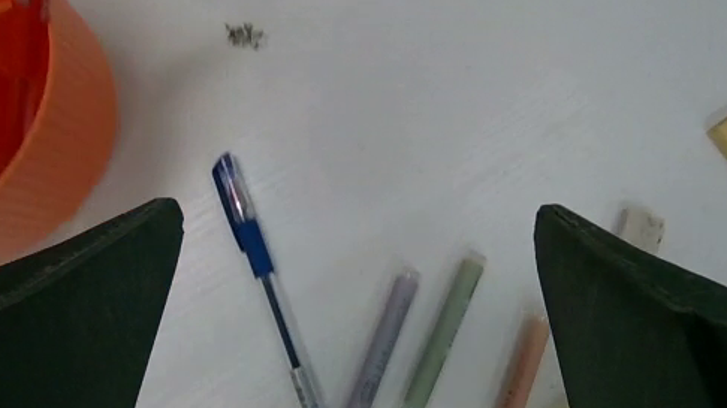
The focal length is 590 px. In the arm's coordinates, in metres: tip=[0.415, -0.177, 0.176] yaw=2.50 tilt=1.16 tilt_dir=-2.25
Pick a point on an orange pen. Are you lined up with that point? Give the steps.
Orange pen: at (513, 399)
Where the gripper would land if lowered straight down: (337, 261)
Gap right in the picture ≈ 0.088 m
Gap up in the picture ≈ -0.066 m
Picture right, in the arm's axes = (cos(yaw), sin(yaw)) = (cos(2.50), sin(2.50)) = (-0.801, 0.598)
Picture up, in the arm's axes = (-sin(yaw), cos(yaw)) = (-0.598, -0.801)
Move = gap right × picture right + gap up × picture up = 0.088 × (-0.801, 0.598) + (-0.066) × (-0.598, -0.801) = (-0.031, 0.105) m
New position = tip + move = (0.415, -0.177) + (-0.031, 0.105) = (0.384, -0.072) m
Length of the move = √((-0.031)² + 0.105²) = 0.109 m
Lined up (within 0.02 m)? 0.109 ≥ 0.02, so no
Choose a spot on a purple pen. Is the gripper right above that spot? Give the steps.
Purple pen: at (374, 369)
Where the gripper would land if lowered straight down: (337, 261)
Gap right in the picture ≈ 0.019 m
Gap up in the picture ≈ -0.052 m
Picture right, in the arm's axes = (cos(yaw), sin(yaw)) = (cos(2.50), sin(2.50)) = (-0.801, 0.598)
Picture up, in the arm's axes = (-sin(yaw), cos(yaw)) = (-0.598, -0.801)
Move = gap right × picture right + gap up × picture up = 0.019 × (-0.801, 0.598) + (-0.052) × (-0.598, -0.801) = (0.016, 0.053) m
New position = tip + move = (0.415, -0.177) + (0.016, 0.053) = (0.431, -0.124) m
Length of the move = √(0.016² + 0.053²) = 0.055 m
Lined up (within 0.02 m)? 0.055 ≥ 0.02, so no
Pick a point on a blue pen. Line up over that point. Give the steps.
Blue pen: at (262, 280)
Where the gripper would land if lowered straight down: (337, 261)
Gap right in the picture ≈ -0.037 m
Gap up in the picture ≈ -0.010 m
Picture right, in the arm's axes = (cos(yaw), sin(yaw)) = (cos(2.50), sin(2.50)) = (-0.801, 0.598)
Picture up, in the arm's axes = (-sin(yaw), cos(yaw)) = (-0.598, -0.801)
Move = gap right × picture right + gap up × picture up = -0.037 × (-0.801, 0.598) + (-0.010) × (-0.598, -0.801) = (0.036, -0.014) m
New position = tip + move = (0.415, -0.177) + (0.036, -0.014) = (0.451, -0.191) m
Length of the move = √(0.036² + (-0.014)²) = 0.039 m
Lined up to begin with (within 0.02 m)? 0.039 ≥ 0.02, so no
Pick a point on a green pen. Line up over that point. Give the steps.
Green pen: at (430, 362)
Where the gripper would land if lowered straight down: (337, 261)
Gap right in the picture ≈ 0.047 m
Gap up in the picture ≈ -0.049 m
Picture right, in the arm's axes = (cos(yaw), sin(yaw)) = (cos(2.50), sin(2.50)) = (-0.801, 0.598)
Picture up, in the arm's axes = (-sin(yaw), cos(yaw)) = (-0.598, -0.801)
Move = gap right × picture right + gap up × picture up = 0.047 × (-0.801, 0.598) + (-0.049) × (-0.598, -0.801) = (-0.008, 0.067) m
New position = tip + move = (0.415, -0.177) + (-0.008, 0.067) = (0.407, -0.110) m
Length of the move = √((-0.008)² + 0.067²) = 0.067 m
Lined up to begin with (within 0.02 m)? 0.067 ≥ 0.02, so no
